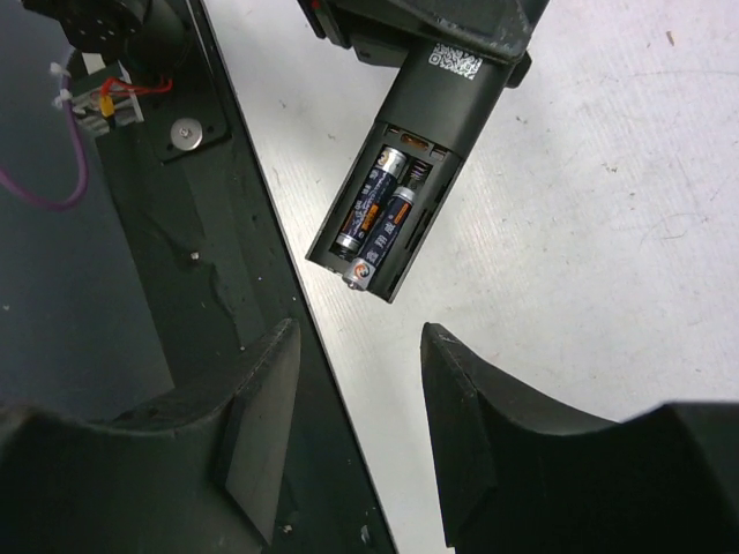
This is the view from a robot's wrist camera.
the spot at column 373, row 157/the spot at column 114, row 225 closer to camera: the spot at column 373, row 157
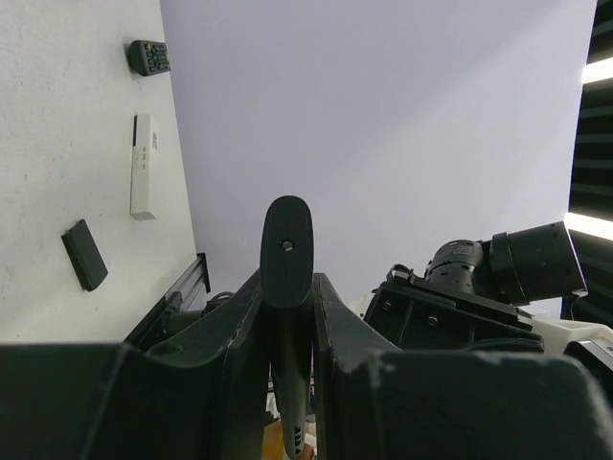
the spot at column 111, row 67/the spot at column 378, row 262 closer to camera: the spot at column 111, row 67
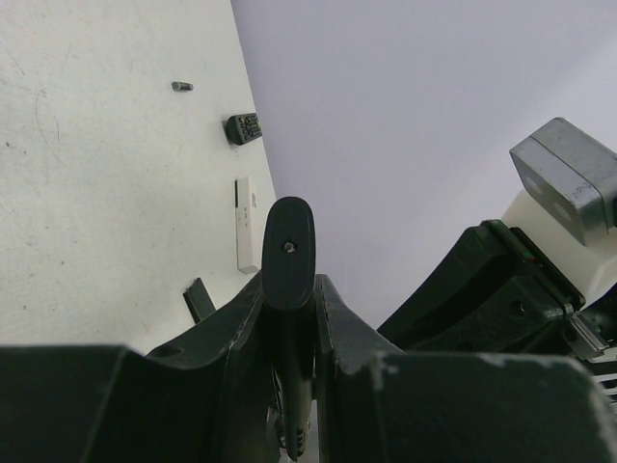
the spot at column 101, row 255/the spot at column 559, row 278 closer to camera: the spot at column 559, row 278
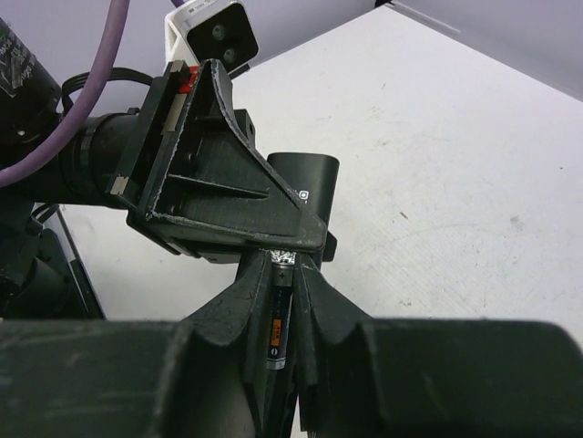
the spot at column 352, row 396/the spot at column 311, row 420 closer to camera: the spot at column 352, row 396
